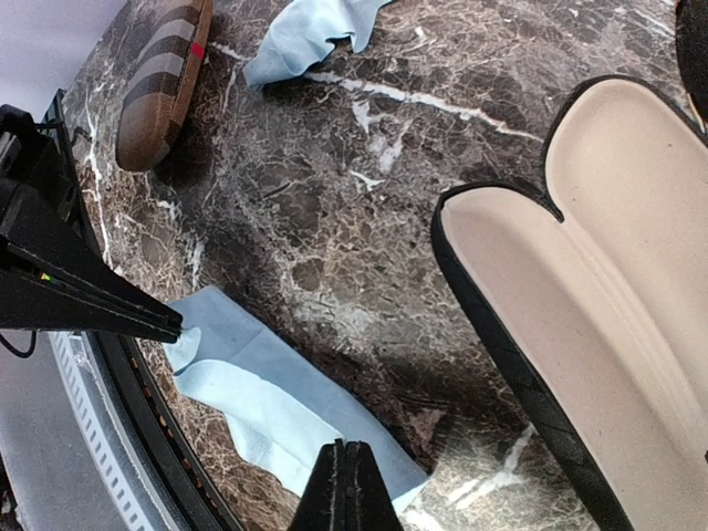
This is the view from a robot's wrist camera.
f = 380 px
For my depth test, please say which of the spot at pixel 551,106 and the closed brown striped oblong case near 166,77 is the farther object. the closed brown striped oblong case near 166,77
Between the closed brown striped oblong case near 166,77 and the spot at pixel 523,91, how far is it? 21.2 centimeters
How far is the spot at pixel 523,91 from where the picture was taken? 14.2 centimeters
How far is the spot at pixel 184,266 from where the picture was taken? 21.7 centimeters
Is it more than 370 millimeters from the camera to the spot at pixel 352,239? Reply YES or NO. NO
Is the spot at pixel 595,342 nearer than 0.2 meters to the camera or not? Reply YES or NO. YES
